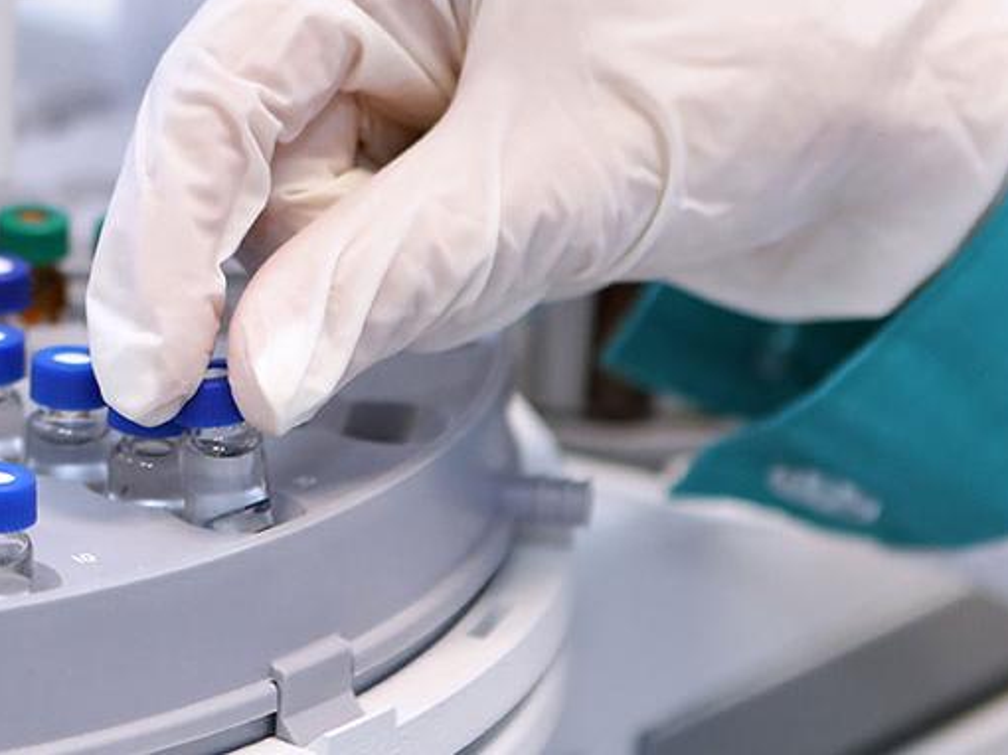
- Let's figure out how wide the blue capped vial at (222, 461) is.
- 11 mm
- If I'm looking through this camera, how far away is the blue capped vial at (222, 461)?
- 435 mm
